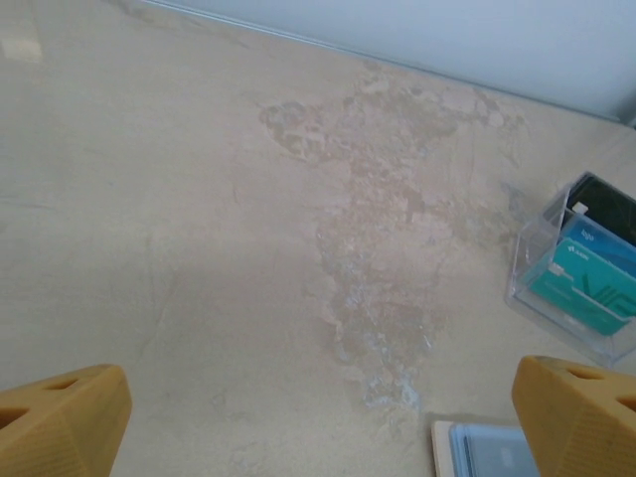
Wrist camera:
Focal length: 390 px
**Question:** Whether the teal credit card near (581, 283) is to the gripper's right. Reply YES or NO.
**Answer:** YES

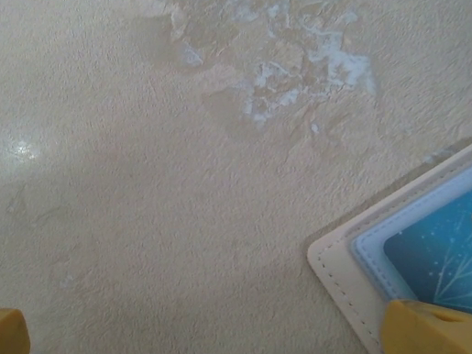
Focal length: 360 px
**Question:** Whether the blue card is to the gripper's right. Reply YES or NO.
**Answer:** YES

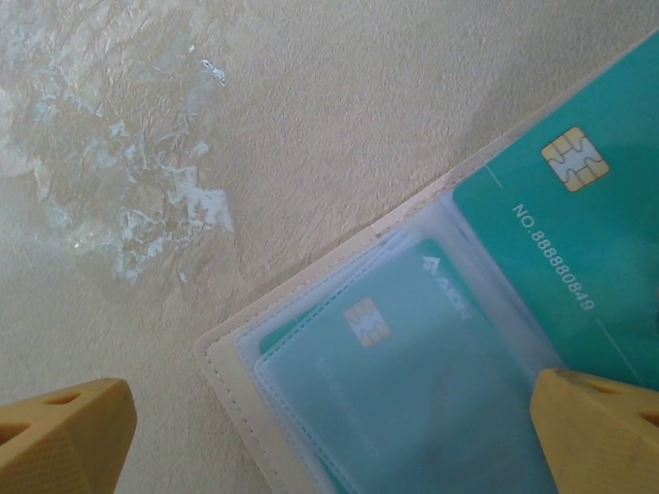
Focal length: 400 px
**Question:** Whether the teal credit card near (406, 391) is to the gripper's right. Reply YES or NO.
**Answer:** YES

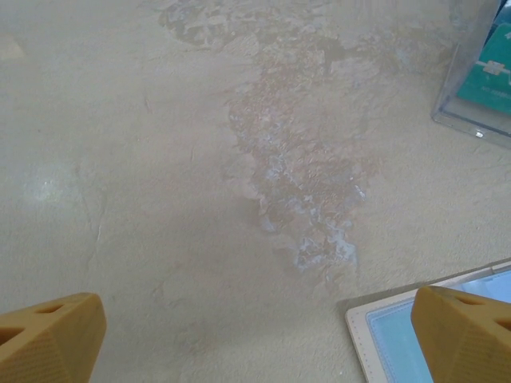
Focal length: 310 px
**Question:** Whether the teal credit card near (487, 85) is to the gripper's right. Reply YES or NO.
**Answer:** YES

